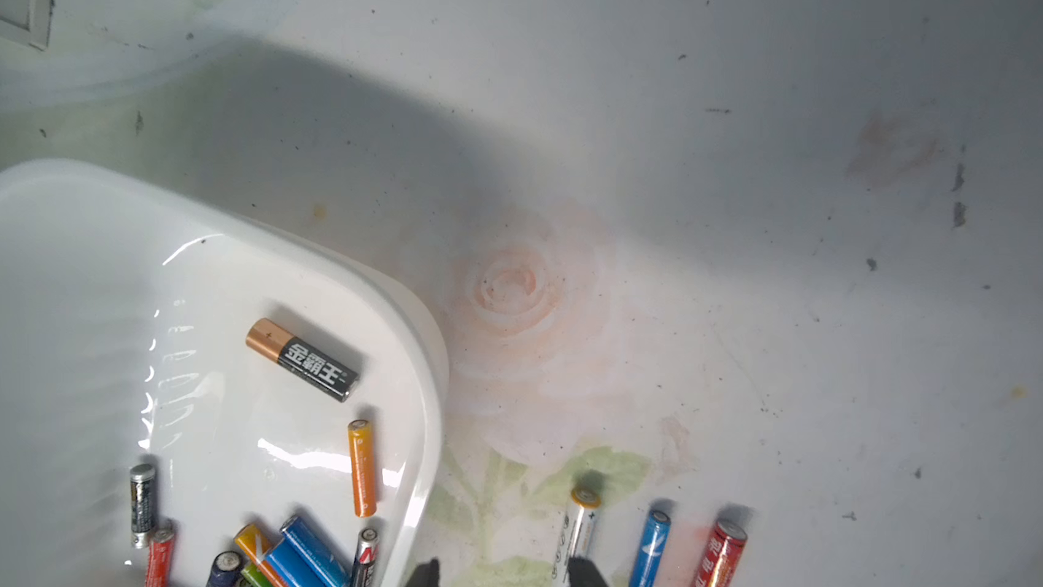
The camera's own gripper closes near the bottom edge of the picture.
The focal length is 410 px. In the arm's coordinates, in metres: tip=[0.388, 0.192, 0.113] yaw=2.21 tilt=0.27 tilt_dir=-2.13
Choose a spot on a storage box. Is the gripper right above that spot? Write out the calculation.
Storage box: at (428, 407)
Spot straight below the gripper: (515, 407)
Error right in the picture ≈ -0.024 m
Error up in the picture ≈ 0.023 m
Picture right, in the arm's axes = (cos(yaw), sin(yaw)) = (cos(2.21), sin(2.21)) = (-0.597, 0.803)
Picture up, in the arm's axes = (-sin(yaw), cos(yaw)) = (-0.803, -0.597)
Move = error right × picture right + error up × picture up = -0.024 × (-0.597, 0.803) + 0.023 × (-0.803, -0.597) = (-0.004, -0.033) m
Goal = tip + move = (0.388, 0.192) + (-0.004, -0.033) = (0.384, 0.159) m
Distance to move = √((-0.004)² + (-0.033)²) = 0.033 m
Lined up (within 0.02 m)? 0.033 ≥ 0.02, so no
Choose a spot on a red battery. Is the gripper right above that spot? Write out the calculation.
Red battery: at (717, 572)
Spot straight below the gripper: (515, 407)
Error right in the picture ≈ 0.094 m
Error up in the picture ≈ -0.068 m
Picture right, in the arm's axes = (cos(yaw), sin(yaw)) = (cos(2.21), sin(2.21)) = (-0.597, 0.803)
Picture up, in the arm's axes = (-sin(yaw), cos(yaw)) = (-0.803, -0.597)
Move = error right × picture right + error up × picture up = 0.094 × (-0.597, 0.803) + (-0.068) × (-0.803, -0.597) = (-0.002, 0.116) m
Goal = tip + move = (0.388, 0.192) + (-0.002, 0.116) = (0.386, 0.308) m
Distance to move = √((-0.002)² + 0.116²) = 0.116 m
Lined up (within 0.02 m)? 0.116 ≥ 0.02, so no
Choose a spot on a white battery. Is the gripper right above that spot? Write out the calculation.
White battery: at (579, 521)
Spot straight below the gripper: (515, 407)
Error right in the picture ≈ 0.031 m
Error up in the picture ≈ -0.045 m
Picture right, in the arm's axes = (cos(yaw), sin(yaw)) = (cos(2.21), sin(2.21)) = (-0.597, 0.803)
Picture up, in the arm's axes = (-sin(yaw), cos(yaw)) = (-0.803, -0.597)
Move = error right × picture right + error up × picture up = 0.031 × (-0.597, 0.803) + (-0.045) × (-0.803, -0.597) = (0.018, 0.052) m
Goal = tip + move = (0.388, 0.192) + (0.018, 0.052) = (0.406, 0.244) m
Distance to move = √(0.018² + 0.052²) = 0.055 m
Lined up (within 0.02 m)? 0.055 ≥ 0.02, so no
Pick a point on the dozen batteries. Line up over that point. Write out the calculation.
Dozen batteries: at (293, 572)
Spot straight below the gripper: (515, 407)
Error right in the picture ≈ -0.111 m
Error up in the picture ≈ -0.083 m
Picture right, in the arm's axes = (cos(yaw), sin(yaw)) = (cos(2.21), sin(2.21)) = (-0.597, 0.803)
Picture up, in the arm's axes = (-sin(yaw), cos(yaw)) = (-0.803, -0.597)
Move = error right × picture right + error up × picture up = -0.111 × (-0.597, 0.803) + (-0.083) × (-0.803, -0.597) = (0.133, -0.040) m
Goal = tip + move = (0.388, 0.192) + (0.133, -0.040) = (0.521, 0.152) m
Distance to move = √(0.133² + (-0.040)²) = 0.139 m
Lined up before moving (within 0.02 m)? 0.139 ≥ 0.02, so no
